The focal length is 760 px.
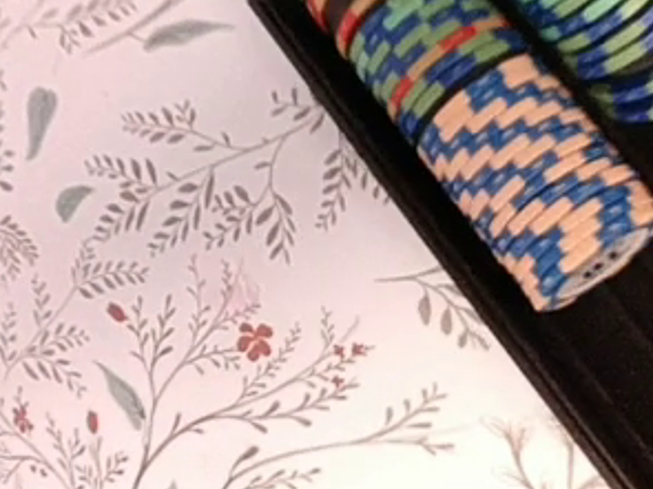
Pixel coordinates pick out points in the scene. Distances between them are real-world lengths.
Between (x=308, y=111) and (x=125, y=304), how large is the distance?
10.6cm

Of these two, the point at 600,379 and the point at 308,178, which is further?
the point at 308,178

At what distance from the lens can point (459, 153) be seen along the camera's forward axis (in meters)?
0.173

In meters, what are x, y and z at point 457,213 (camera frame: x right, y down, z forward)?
(0.033, -0.008, 0.188)

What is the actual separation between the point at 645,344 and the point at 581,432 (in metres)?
0.034

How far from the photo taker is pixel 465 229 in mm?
187

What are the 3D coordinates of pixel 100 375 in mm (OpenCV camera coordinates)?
(-91, 52, 292)

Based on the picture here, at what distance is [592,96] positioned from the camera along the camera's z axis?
0.576 ft

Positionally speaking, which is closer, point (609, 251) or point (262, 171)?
point (609, 251)

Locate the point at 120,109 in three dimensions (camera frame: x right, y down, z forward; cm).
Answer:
(-7.9, -5.0, 27.7)

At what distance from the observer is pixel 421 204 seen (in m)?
0.190

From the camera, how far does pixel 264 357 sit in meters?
0.255

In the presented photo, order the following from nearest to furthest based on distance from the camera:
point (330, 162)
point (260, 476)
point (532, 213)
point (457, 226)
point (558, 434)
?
1. point (532, 213)
2. point (457, 226)
3. point (558, 434)
4. point (330, 162)
5. point (260, 476)

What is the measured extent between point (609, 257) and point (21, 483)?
0.933 ft

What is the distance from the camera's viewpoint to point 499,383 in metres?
0.218

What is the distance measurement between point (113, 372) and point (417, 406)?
0.126 m

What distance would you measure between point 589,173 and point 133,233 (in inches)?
6.90

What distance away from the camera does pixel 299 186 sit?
243 mm

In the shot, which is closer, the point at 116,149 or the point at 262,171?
the point at 262,171

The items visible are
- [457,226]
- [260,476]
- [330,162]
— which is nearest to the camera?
[457,226]

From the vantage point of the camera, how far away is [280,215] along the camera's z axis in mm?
248

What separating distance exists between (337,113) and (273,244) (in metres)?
0.065

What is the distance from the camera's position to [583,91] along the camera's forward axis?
177mm
